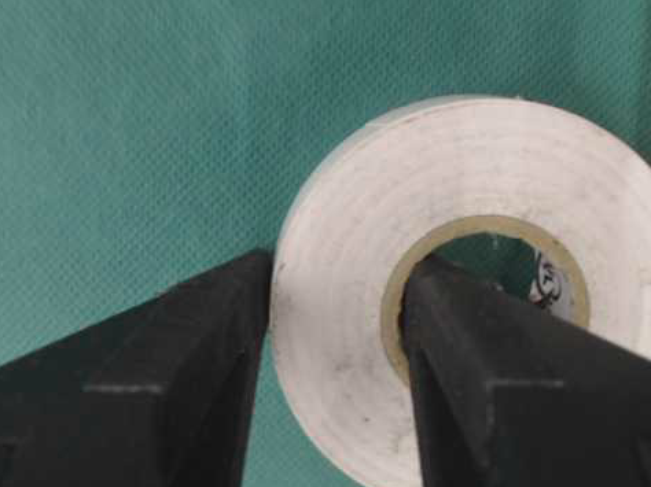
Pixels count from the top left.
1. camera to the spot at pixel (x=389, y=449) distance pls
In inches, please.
In this image, the depth of the spot at pixel (x=389, y=449) is roughly 6.0 in.
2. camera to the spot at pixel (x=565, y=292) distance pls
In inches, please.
In this image, the depth of the spot at pixel (x=565, y=292) is roughly 5.8 in.
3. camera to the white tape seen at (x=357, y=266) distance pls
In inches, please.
In this image, the depth of the white tape seen at (x=357, y=266) is roughly 5.6 in.
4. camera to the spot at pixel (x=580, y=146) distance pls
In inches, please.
In this image, the depth of the spot at pixel (x=580, y=146) is roughly 5.4 in.
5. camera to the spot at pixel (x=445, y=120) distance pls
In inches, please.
In this image, the depth of the spot at pixel (x=445, y=120) is roughly 5.3 in.
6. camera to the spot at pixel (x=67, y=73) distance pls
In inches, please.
In this image, the depth of the spot at pixel (x=67, y=73) is roughly 6.4 in.
